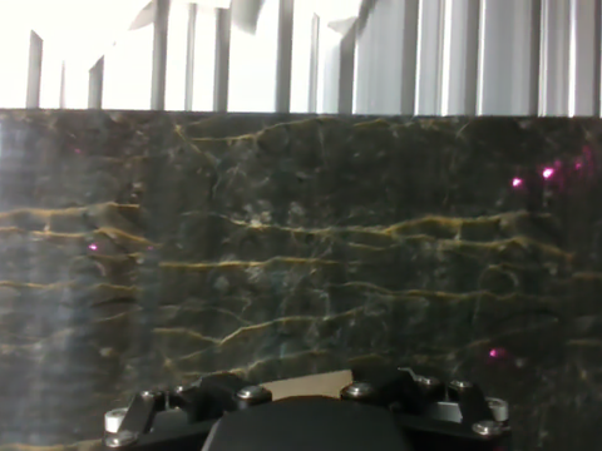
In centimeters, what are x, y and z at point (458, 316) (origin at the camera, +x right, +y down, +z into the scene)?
(9.6, 5.6, 34.5)

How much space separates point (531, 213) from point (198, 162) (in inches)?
8.18

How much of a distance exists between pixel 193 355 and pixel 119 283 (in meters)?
0.064

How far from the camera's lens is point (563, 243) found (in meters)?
0.343

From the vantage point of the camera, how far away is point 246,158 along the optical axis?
354mm

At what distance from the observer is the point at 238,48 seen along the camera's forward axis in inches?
14.08

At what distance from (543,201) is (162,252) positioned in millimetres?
237

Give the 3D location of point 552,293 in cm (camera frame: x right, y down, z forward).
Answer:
(15.3, 4.2, 34.3)

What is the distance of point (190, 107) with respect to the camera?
14.07 inches

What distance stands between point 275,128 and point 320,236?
0.240 ft

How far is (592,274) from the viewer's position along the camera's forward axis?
34.2cm

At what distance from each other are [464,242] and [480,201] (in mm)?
27

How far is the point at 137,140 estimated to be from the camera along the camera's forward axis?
14.05 inches

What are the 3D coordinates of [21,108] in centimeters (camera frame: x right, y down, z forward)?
(-17.4, -7.3, 36.0)

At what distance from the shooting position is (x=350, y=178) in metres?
0.351

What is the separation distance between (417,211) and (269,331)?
11.8cm

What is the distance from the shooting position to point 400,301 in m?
0.347

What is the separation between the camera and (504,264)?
1.131 ft
